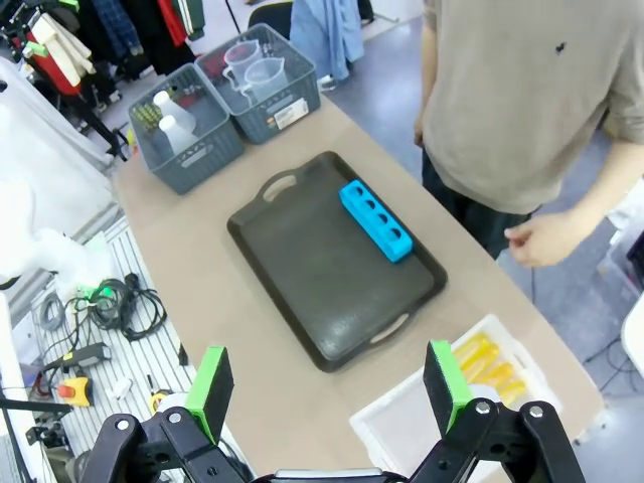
(1) From the camera, how far is the surface at (x=283, y=124)? [meters]
Solution: Approximately 0.847 meters.
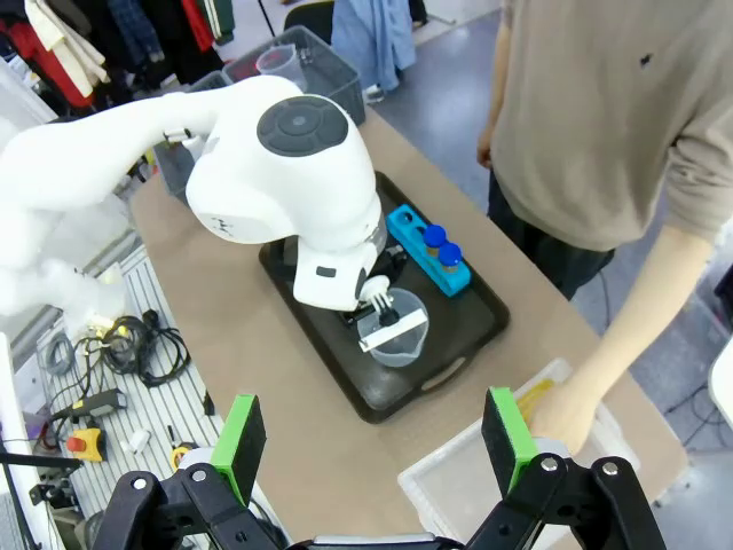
(2) From the camera, how far is the surface at (x=291, y=134)? [meters]
Solution: Approximately 0.305 meters.
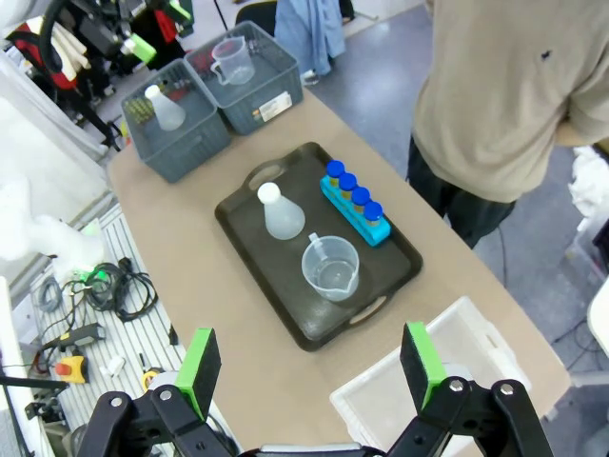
(3) From the camera, how far is the surface at (x=53, y=132)? [meters]
Solution: Approximately 1.589 meters.
